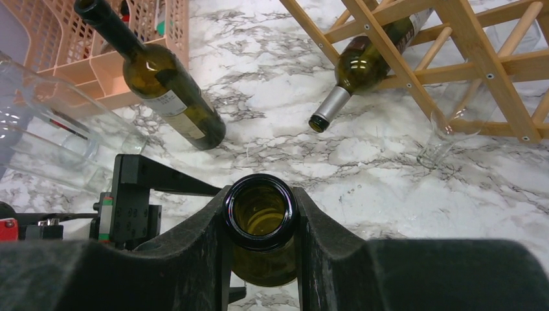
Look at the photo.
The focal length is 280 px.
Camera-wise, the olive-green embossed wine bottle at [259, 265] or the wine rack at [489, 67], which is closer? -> olive-green embossed wine bottle
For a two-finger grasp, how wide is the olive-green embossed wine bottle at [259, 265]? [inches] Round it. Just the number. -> 1
